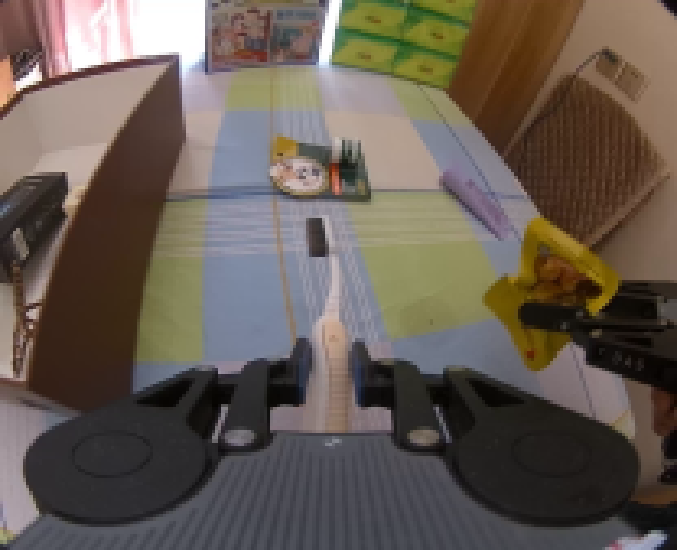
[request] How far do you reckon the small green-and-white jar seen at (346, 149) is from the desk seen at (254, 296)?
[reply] 19.7 centimetres
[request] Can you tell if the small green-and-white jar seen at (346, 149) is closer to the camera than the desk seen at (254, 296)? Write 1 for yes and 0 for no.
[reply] 0
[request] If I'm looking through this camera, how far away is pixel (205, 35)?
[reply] 39.3 centimetres
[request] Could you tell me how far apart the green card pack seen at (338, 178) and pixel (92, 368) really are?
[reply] 30.1 centimetres
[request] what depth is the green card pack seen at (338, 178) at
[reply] 34.6 centimetres
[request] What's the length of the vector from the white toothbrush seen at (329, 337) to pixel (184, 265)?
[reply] 17.2 centimetres
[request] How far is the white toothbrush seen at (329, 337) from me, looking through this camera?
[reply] 14.1 centimetres
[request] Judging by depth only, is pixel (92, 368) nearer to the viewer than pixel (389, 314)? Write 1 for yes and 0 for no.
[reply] 1
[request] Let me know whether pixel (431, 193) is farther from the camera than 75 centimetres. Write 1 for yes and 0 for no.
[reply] 0
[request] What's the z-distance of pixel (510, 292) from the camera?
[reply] 20.3 centimetres
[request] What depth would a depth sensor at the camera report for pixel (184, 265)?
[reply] 25.2 centimetres
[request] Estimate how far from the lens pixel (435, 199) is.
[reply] 36.1 centimetres
